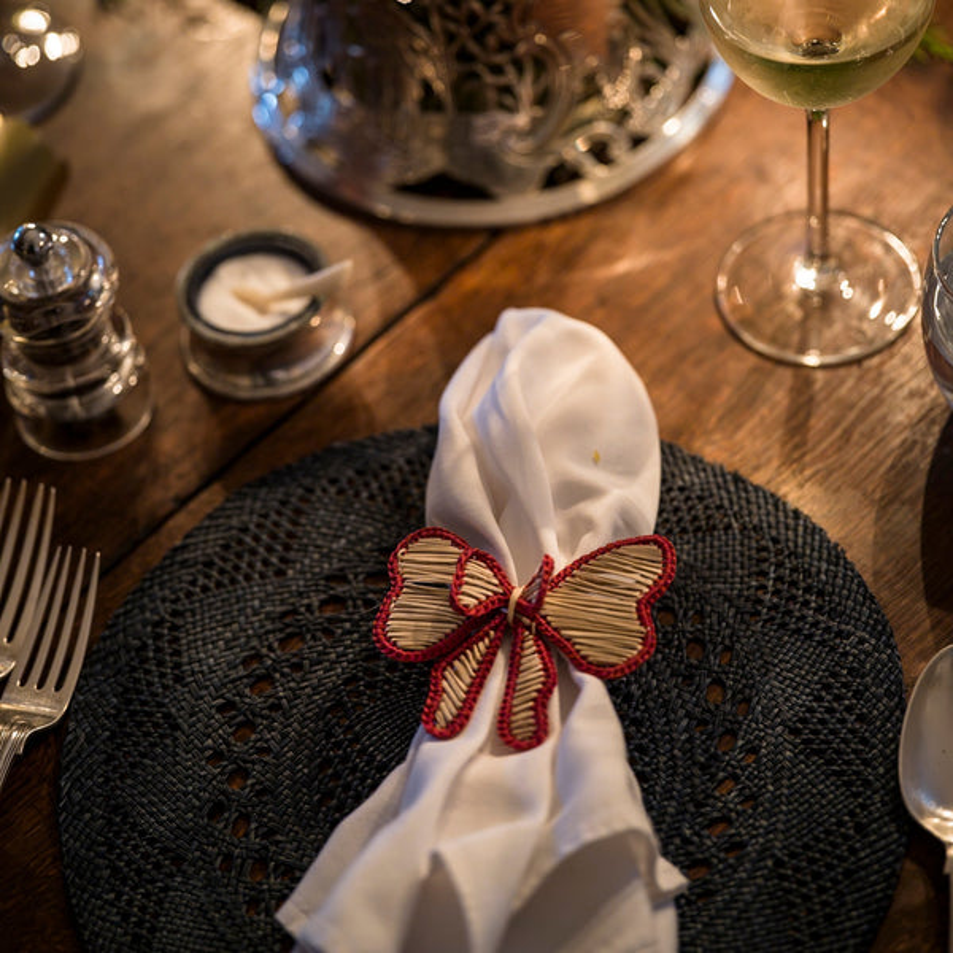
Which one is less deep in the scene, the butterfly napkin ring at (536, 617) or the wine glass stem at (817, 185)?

The butterfly napkin ring.

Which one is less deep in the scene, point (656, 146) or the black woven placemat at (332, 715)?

The black woven placemat at (332, 715).

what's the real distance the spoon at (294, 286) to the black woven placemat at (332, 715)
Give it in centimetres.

20.5 centimetres.

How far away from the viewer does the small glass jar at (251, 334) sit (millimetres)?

851 millimetres.

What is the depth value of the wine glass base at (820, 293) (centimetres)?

85.8 centimetres.

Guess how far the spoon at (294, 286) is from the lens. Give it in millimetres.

855 millimetres.

